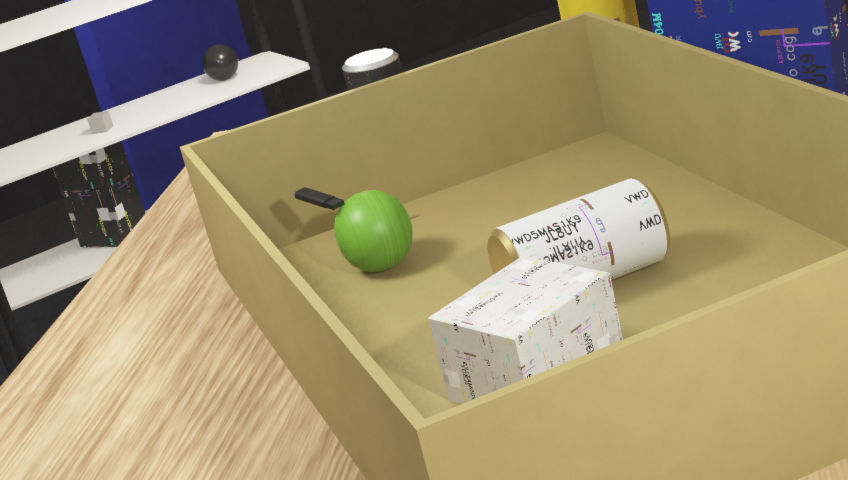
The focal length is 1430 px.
the USB stick seen at (318,198) distance from viewpoint - 46.3in
the can seen at (590,232) distance from viewpoint - 40.6in
the box seen at (522,325) distance from viewpoint - 35.2in
the surface at (218,236) distance from viewpoint - 47.0in
the surface at (336,77) distance from viewpoint - 193.4in
